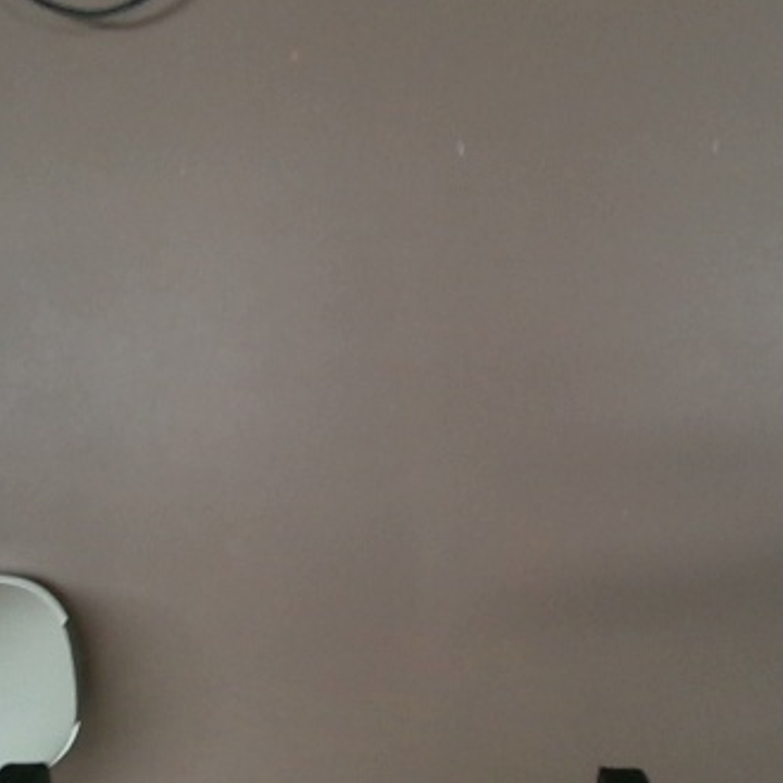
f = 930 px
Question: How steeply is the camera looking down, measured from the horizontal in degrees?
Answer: 89

